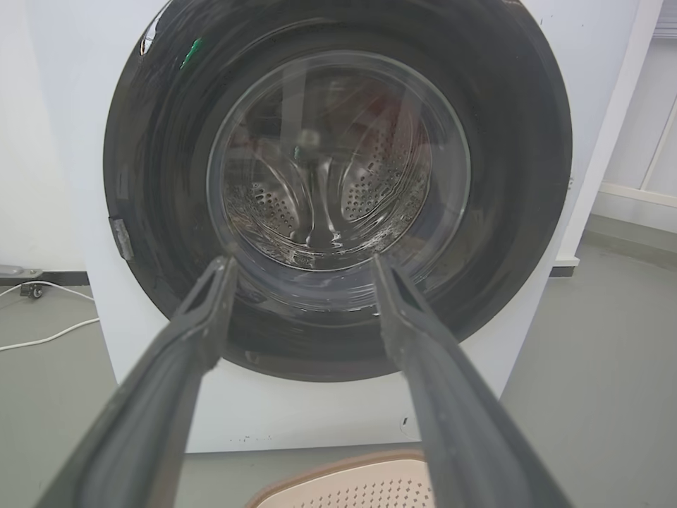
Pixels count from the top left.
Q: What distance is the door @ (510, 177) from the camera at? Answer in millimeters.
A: Depth: 394mm.
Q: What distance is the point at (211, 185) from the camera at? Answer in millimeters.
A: Depth: 391mm.
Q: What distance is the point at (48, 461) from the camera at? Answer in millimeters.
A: Depth: 557mm.
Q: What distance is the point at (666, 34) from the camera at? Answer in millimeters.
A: Depth: 1372mm.
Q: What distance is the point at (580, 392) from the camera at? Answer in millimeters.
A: Depth: 811mm.
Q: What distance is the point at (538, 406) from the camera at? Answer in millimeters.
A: Depth: 769mm.
